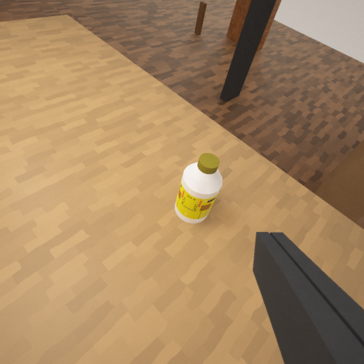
Tell me if the bottle @ x=199, y=189 is beyond 80 cm from the camera.
No
Let me know the depth of pixel x=24, y=158. In centimeters, please.
Around 44.7 cm.
How far back from the lens is pixel x=101, y=259, in centimeters?
Depth: 35.9 cm.
How far away from the viewer does pixel x=213, y=331 sit, in centimeters?
It's 32.5 cm away.
How far does pixel x=20, y=184 lie from the point of view of this shot, in centimeters?
Looks like 41.3 cm.
